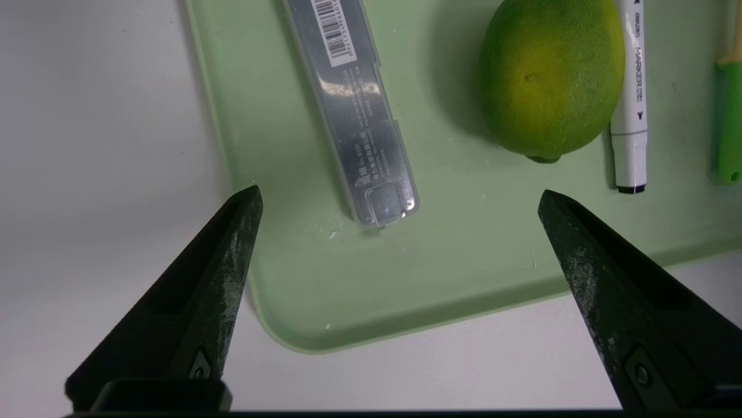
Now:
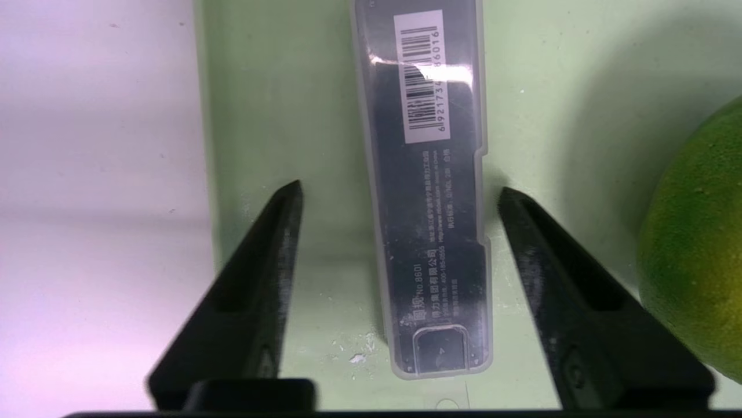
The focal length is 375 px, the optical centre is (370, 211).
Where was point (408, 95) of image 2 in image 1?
[326, 37]
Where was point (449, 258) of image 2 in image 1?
[375, 136]
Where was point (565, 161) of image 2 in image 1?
[431, 69]
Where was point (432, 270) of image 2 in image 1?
[367, 146]
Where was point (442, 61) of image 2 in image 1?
[341, 14]
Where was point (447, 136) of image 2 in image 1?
[355, 58]
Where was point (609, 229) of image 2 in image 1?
[469, 108]
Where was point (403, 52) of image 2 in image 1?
[318, 13]
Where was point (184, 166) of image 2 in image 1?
[187, 117]
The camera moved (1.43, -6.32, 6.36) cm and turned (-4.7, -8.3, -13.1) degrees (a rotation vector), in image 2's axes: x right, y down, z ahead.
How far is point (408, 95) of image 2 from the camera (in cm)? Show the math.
Match in image 1: (326, 37)
Lens distortion: small
Without the rotation = (326, 37) rotated by (4.7, 8.3, 13.1) degrees = (425, -1)
Parallax in y = -1 − 95 = -96 px
Pixels from centre = -1 − 211 = -212 px
Depth = (focal length × move down − pixels from centre × move ahead) ÷ parallax = (375 × (-6.32) − (-212) × 6.36) ÷ (-96) = (-2370 − (-1348.32)) ÷ (-96) = -1021.68 ÷ (-96) = 10.6 cm
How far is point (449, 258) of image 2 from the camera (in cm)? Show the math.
Match in image 1: (375, 136)
Lens distortion: small
Without the rotation = (375, 136) rotated by (4.7, 8.3, 13.1) degrees = (451, 112)
Parallax in y = 112 − 258 = -146 px
Pixels from centre = 112 − 211 = -99 px
Depth = (focal length × move down − pixels from centre × move ahead) ÷ parallax = (375 × (-6.32) − (-99) × 6.36) ÷ (-146) = (-2370 − (-629.64)) ÷ (-146) = -1740.36 ÷ (-146) = 11.9 cm
